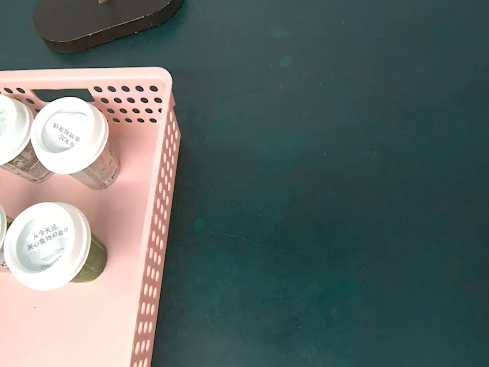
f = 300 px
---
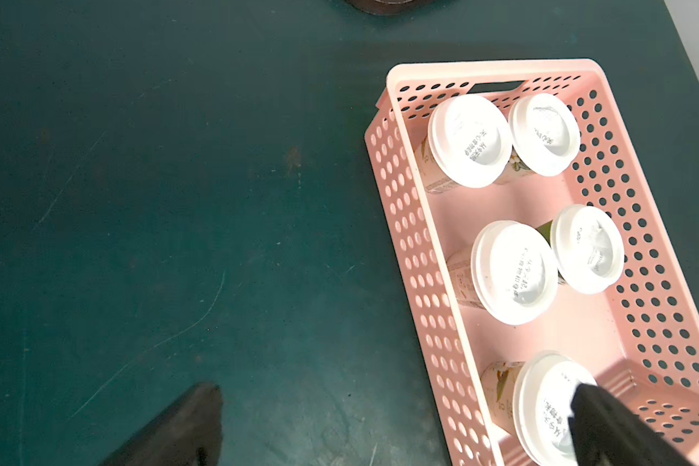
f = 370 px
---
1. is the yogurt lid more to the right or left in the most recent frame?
right
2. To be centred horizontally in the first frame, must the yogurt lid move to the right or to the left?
right
